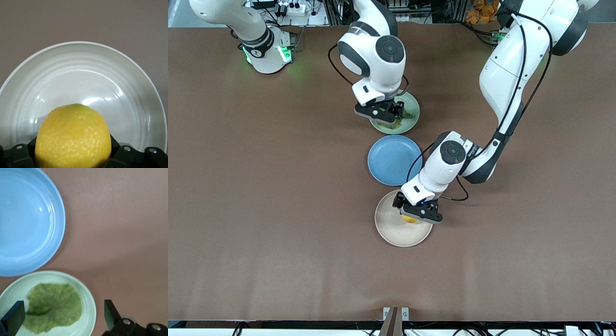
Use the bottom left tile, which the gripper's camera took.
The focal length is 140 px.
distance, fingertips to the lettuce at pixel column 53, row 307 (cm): 13.3
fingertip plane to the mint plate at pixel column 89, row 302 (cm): 10.6
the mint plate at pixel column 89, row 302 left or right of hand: right
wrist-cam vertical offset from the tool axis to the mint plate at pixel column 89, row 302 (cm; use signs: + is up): -5.5
